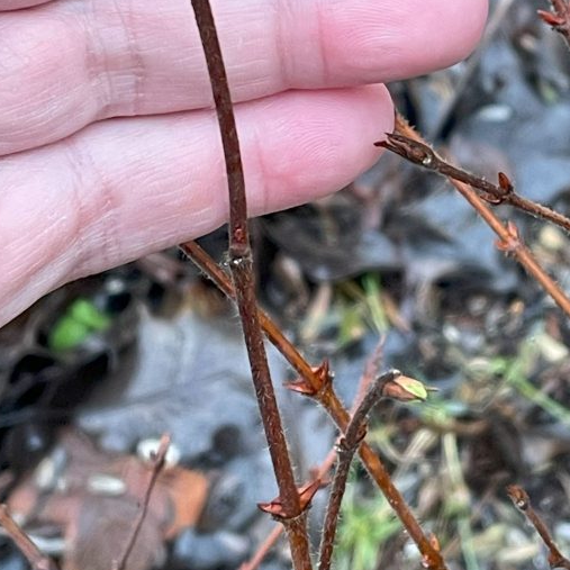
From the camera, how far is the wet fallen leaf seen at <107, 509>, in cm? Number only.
41.9

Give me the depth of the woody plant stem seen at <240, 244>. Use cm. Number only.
23.3

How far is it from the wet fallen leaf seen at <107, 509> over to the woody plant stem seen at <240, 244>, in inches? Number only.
8.2

